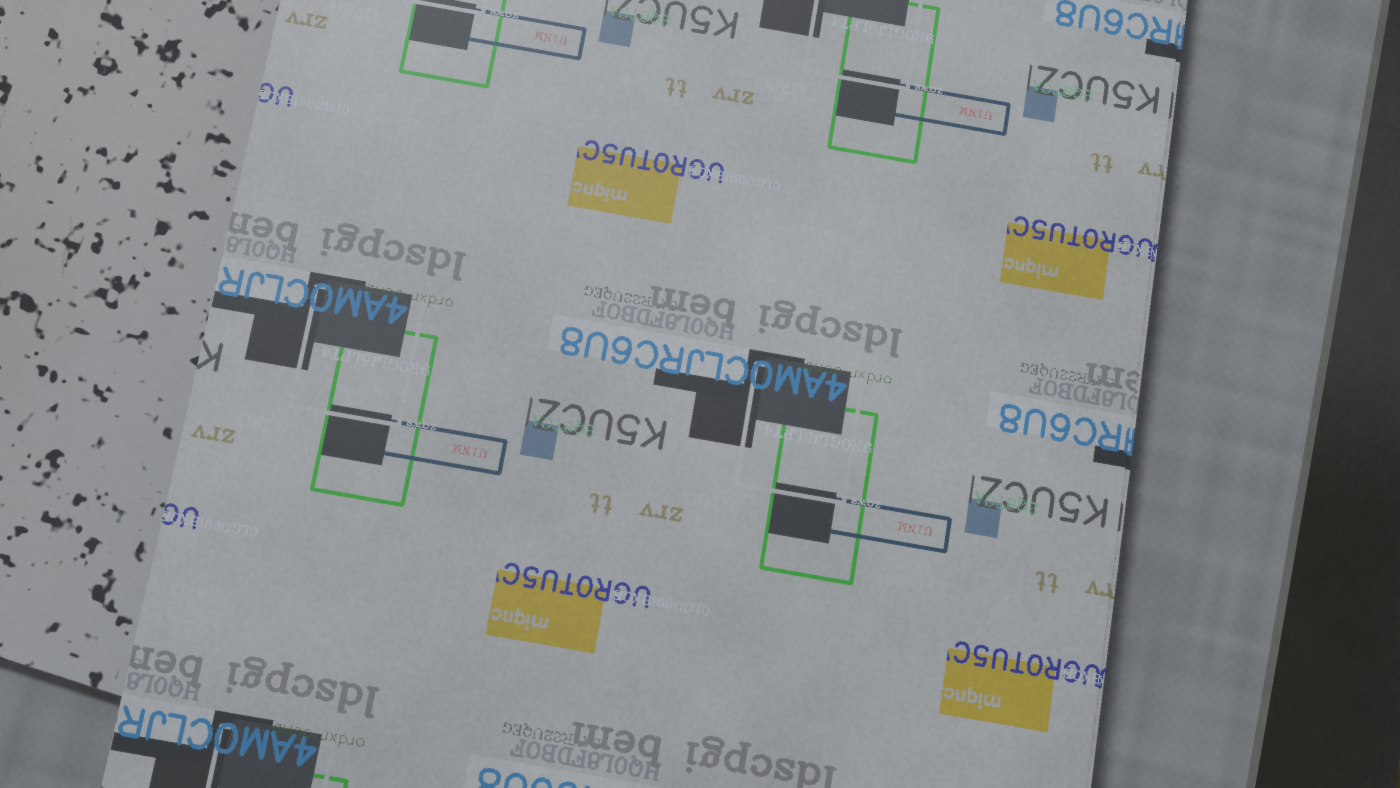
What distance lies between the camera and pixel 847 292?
0.419 m

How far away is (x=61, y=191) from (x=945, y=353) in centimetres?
15.4

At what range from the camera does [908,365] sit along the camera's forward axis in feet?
1.367

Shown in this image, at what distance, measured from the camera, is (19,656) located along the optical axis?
413 mm

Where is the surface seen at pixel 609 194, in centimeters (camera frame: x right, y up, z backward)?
(-1.5, 3.3, -42.1)

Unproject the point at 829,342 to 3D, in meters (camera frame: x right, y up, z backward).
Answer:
(0.021, 0.008, -0.417)

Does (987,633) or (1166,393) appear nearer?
(987,633)

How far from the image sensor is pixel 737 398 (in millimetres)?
414

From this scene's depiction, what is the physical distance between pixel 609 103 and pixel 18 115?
0.338 ft

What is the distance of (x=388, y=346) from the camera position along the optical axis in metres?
0.412

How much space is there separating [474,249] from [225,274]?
41 millimetres

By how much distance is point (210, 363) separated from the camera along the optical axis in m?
0.410

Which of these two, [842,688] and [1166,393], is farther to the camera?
[1166,393]

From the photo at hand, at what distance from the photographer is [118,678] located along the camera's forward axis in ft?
1.356

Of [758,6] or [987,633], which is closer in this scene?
[987,633]

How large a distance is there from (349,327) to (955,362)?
10.0 centimetres

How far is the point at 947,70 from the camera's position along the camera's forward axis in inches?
16.96

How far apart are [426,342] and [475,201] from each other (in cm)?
2.6

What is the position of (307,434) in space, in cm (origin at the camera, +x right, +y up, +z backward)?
(-6.3, -0.7, -40.8)

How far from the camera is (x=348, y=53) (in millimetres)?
425

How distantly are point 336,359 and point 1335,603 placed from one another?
926mm
